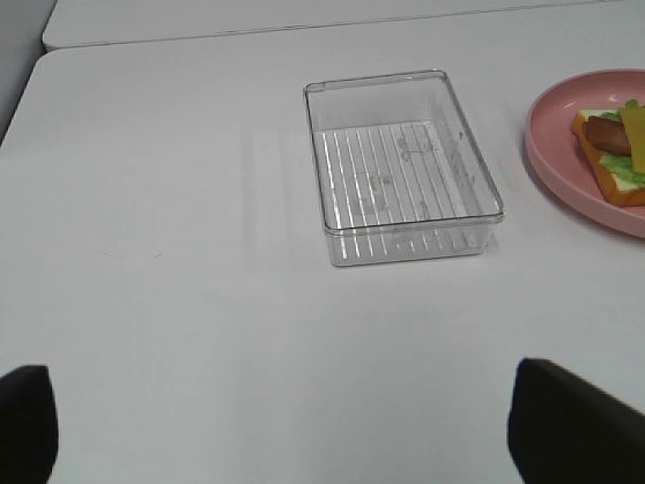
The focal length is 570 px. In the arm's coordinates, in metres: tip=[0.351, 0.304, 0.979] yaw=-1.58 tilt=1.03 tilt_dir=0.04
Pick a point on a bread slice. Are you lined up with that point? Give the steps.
Bread slice: at (620, 191)
Spot straight below the gripper: below the image
Error right in the image ≈ 0.254 m
Error up in the image ≈ 0.268 m
Image right, in the arm's axes = (cos(yaw), sin(yaw)) = (cos(-1.58), sin(-1.58)) = (-0.009, -1.000)
Image up, in the arm's axes = (-sin(yaw), cos(yaw)) = (1.000, -0.009)
Move = error right · image right + error up · image up = 0.254 · (-0.009, -1.000) + 0.268 · (1.000, -0.009) = (0.266, -0.256) m
Goal = tip + move = (0.351, 0.304) + (0.266, -0.256) = (0.617, 0.048) m
Length of the move = √(0.266² + (-0.256)²) = 0.369 m
Lined up (within 0.02 m)? 0.369 ≥ 0.02, so no
